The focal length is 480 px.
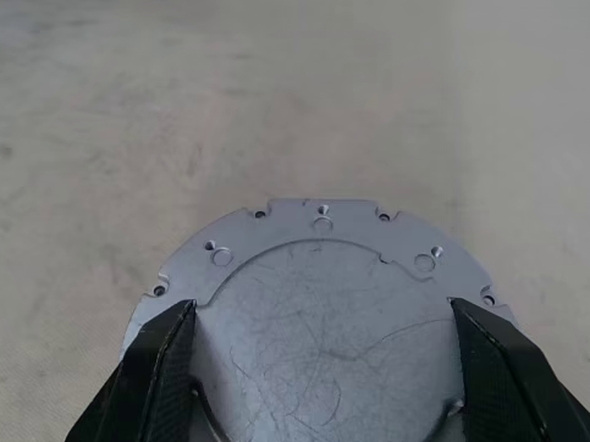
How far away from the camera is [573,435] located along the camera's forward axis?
67 mm

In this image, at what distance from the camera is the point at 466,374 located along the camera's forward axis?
0.095 metres

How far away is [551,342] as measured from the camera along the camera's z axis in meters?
0.143

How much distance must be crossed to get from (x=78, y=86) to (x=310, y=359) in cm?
16.9

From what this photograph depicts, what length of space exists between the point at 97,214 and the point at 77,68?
8.5 cm

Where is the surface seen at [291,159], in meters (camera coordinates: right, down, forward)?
(-0.001, -0.023, 0.183)

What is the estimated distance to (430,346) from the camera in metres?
0.099

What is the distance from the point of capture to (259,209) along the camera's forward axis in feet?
0.406

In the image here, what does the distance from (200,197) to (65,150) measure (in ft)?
0.196

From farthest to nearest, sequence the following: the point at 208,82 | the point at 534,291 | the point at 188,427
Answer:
the point at 208,82 → the point at 534,291 → the point at 188,427

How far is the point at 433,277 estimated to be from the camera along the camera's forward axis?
0.110 m

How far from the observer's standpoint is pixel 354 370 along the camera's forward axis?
95mm

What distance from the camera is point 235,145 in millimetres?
186

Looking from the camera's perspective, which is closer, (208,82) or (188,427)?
(188,427)

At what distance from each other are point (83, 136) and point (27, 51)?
67 mm

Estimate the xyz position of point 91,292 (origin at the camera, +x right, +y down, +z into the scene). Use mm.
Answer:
(-64, 22, 147)

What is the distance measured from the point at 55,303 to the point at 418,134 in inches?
5.65

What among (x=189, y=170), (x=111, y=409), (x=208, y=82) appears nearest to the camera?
(x=111, y=409)

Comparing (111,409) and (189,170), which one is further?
(189,170)

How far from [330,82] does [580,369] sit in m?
0.140

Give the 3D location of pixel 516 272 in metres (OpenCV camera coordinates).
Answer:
(0.070, 0.017, 0.157)

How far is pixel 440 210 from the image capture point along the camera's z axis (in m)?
0.170
